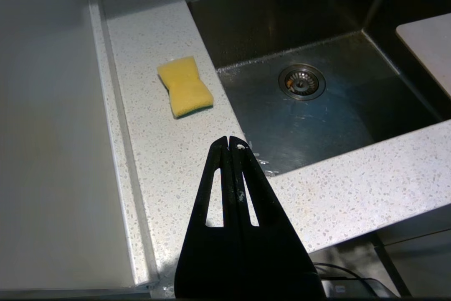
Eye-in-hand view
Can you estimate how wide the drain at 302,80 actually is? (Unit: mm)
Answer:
I'd put it at 116 mm.
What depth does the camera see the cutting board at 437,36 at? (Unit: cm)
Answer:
I'd estimate 44.8 cm.
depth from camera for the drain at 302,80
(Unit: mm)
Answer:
The drain at 302,80 sits about 699 mm away.
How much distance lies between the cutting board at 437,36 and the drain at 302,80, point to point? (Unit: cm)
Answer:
About 28.8 cm apart.
